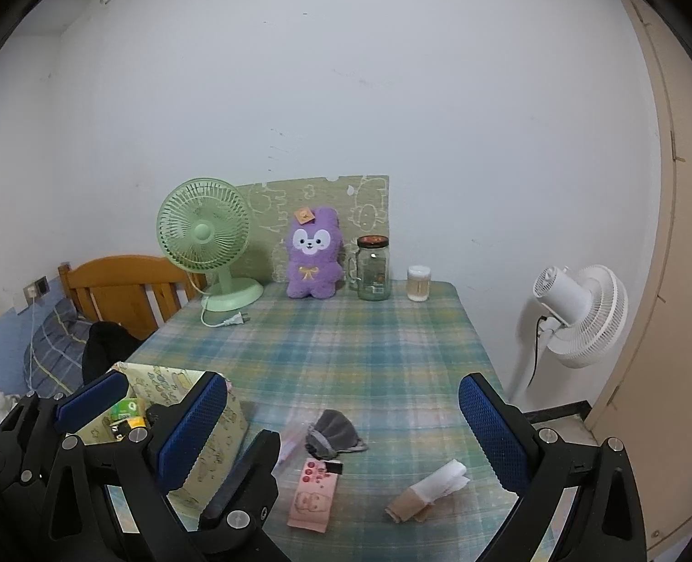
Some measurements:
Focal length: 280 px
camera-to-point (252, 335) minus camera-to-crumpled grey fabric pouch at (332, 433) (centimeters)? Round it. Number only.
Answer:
26
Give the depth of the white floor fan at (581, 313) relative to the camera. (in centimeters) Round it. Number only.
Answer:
52
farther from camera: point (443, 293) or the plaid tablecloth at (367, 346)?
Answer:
point (443, 293)
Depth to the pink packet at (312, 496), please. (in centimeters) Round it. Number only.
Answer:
23
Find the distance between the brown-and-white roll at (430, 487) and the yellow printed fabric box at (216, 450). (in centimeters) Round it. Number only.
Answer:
23
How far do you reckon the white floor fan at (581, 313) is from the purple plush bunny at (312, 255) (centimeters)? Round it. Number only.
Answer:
70
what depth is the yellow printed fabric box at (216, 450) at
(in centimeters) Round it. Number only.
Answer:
23
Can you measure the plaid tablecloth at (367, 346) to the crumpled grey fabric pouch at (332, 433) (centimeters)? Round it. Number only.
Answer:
23
